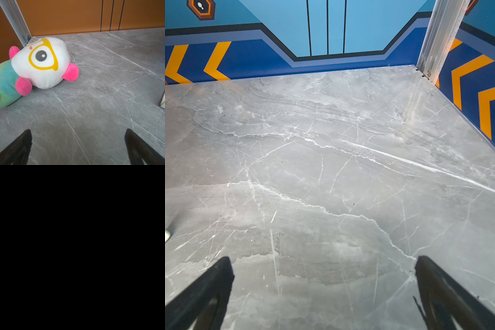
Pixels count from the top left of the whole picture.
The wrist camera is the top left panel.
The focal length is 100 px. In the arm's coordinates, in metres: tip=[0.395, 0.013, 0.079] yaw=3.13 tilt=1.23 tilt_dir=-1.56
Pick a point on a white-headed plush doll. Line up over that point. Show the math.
White-headed plush doll: at (40, 62)
Going straight down, the gripper lands at: (82, 148)
Error right in the image: about -0.067 m
Error up in the image: about 0.108 m
Image right, in the arm's axes = (cos(yaw), sin(yaw)) = (cos(3.13), sin(3.13)) = (-1.000, 0.012)
Image up, in the arm's axes = (-sin(yaw), cos(yaw)) = (-0.012, -1.000)
Move = error right * image right + error up * image up = -0.067 * (-1.000, 0.012) + 0.108 * (-0.012, -1.000) = (0.066, -0.109) m
Goal = tip + move = (0.395, 0.013) + (0.066, -0.109) = (0.461, -0.096) m
Length of the move = sqrt(0.066^2 + (-0.109)^2) = 0.127 m
Lined up to begin with (within 0.02 m)? 0.127 >= 0.02, so no
